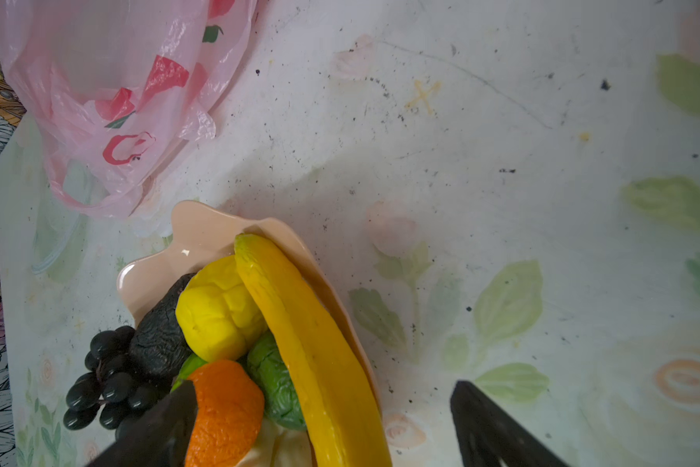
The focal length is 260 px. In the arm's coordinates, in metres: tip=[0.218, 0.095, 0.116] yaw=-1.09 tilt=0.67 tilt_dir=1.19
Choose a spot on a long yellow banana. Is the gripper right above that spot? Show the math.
Long yellow banana: at (328, 376)
Spot straight below the gripper: (359, 356)
Offset right in the picture: about -0.010 m
Offset up in the picture: about -0.005 m
Picture right, in the arm's axes = (cos(yaw), sin(yaw)) = (cos(-1.09), sin(-1.09)) = (0.462, -0.887)
Picture up, in the arm's axes = (-sin(yaw), cos(yaw)) = (0.887, 0.462)
Move = offset right * picture right + offset up * picture up = -0.010 * (0.462, -0.887) + (-0.005) * (0.887, 0.462) = (-0.009, 0.007) m
New position = tip + move = (0.218, 0.095) + (-0.009, 0.007) = (0.209, 0.102) m
Length of the move = sqrt((-0.009)^2 + 0.007^2) = 0.011 m
Lined up (within 0.02 m)? 0.011 < 0.02, so yes
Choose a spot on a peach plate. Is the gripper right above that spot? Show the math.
Peach plate: at (206, 229)
Spot straight below the gripper: (359, 356)
Offset right in the picture: about -0.132 m
Offset up in the picture: about 0.067 m
Picture right, in the arm's axes = (cos(yaw), sin(yaw)) = (cos(-1.09), sin(-1.09)) = (0.462, -0.887)
Picture up, in the arm's axes = (-sin(yaw), cos(yaw)) = (0.887, 0.462)
Move = offset right * picture right + offset up * picture up = -0.132 * (0.462, -0.887) + 0.067 * (0.887, 0.462) = (-0.002, 0.148) m
New position = tip + move = (0.218, 0.095) + (-0.002, 0.148) = (0.216, 0.243) m
Length of the move = sqrt((-0.002)^2 + 0.148^2) = 0.148 m
Lined up (within 0.02 m)? 0.148 >= 0.02, so no
